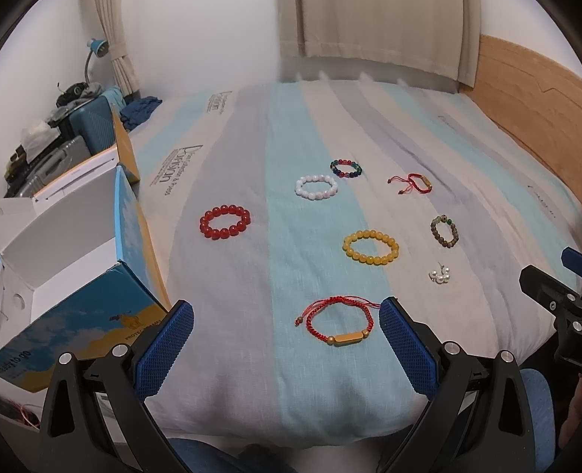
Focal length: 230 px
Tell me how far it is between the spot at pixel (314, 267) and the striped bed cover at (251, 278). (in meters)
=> Approx. 0.08 meters.
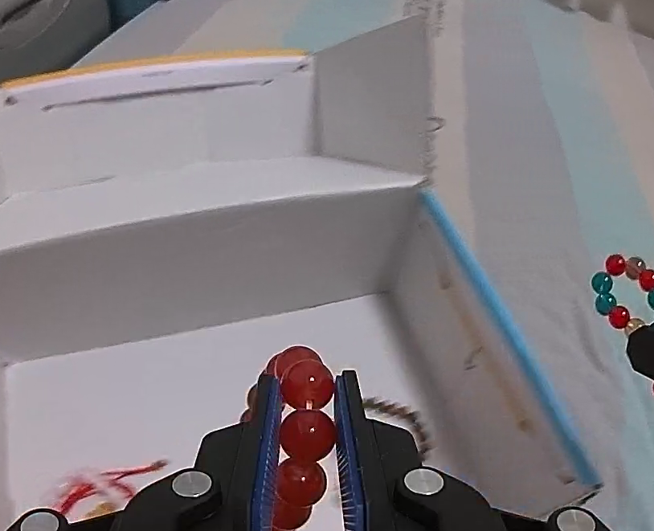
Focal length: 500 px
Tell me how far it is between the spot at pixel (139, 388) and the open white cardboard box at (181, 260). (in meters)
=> Approx. 0.10 meters.
